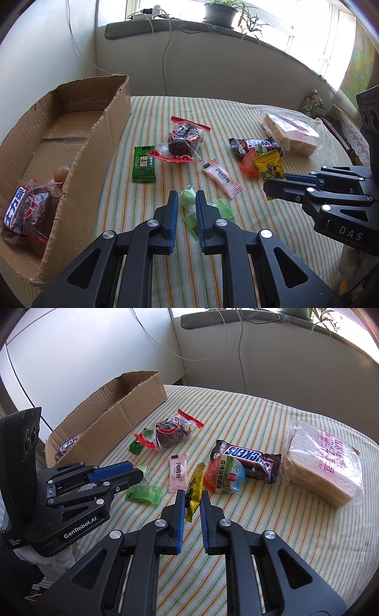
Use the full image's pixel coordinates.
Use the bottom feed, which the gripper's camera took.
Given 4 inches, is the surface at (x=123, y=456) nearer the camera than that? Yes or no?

No.

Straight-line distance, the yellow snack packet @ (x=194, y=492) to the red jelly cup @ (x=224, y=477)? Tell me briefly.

Somewhere around 1.7 inches.

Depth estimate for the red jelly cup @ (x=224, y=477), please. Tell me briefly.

5.4 inches.

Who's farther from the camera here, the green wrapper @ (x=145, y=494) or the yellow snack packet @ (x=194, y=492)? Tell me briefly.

I think the green wrapper.

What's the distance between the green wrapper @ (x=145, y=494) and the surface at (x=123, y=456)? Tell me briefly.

3.2 inches or so.

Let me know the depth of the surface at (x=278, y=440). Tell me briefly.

Close to 6.6 inches.

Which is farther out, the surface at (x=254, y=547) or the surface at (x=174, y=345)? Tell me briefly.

The surface at (x=174, y=345), it's more distant.

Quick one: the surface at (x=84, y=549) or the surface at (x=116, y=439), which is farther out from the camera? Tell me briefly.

My answer is the surface at (x=116, y=439).

